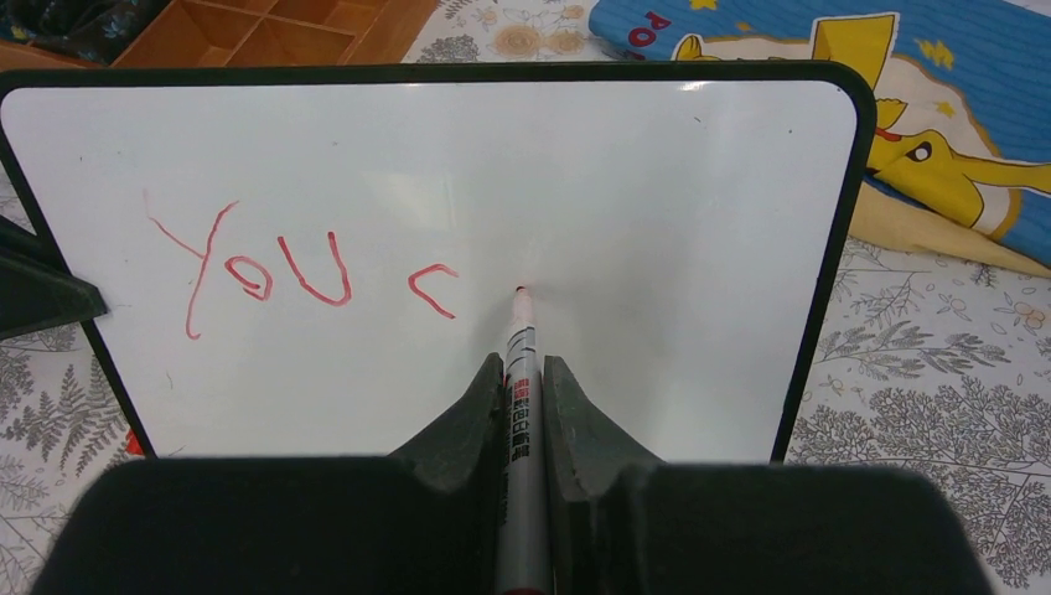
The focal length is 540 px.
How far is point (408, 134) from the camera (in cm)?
17.9
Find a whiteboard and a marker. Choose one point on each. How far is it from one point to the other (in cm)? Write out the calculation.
Whiteboard: pixel (632, 197), depth ≈ 18.3 cm
Marker: pixel (523, 557), depth ≈ 7.8 cm
Difference across the image ≈ 8.1 cm
Depth difference = 18.3 - 7.8 = 10.5 cm
Straight-line distance = √(difference across the image² + depth difference²) = √(8.1² + 10.5²) = 13.3 cm
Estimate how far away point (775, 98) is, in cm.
16.5
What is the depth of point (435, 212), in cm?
19.1
